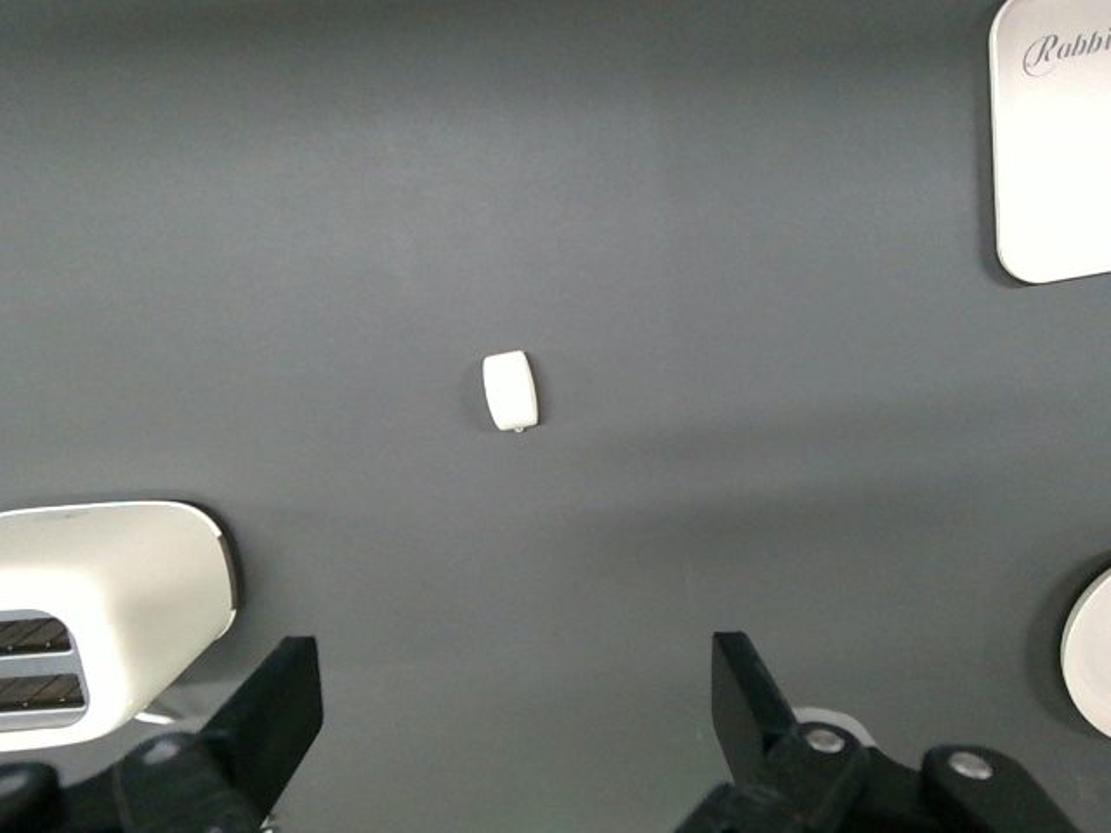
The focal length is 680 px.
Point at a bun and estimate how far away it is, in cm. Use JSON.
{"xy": [509, 389], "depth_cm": 54.5}
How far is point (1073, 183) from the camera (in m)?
0.529
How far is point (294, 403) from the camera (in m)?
0.568
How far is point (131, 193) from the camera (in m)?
0.534
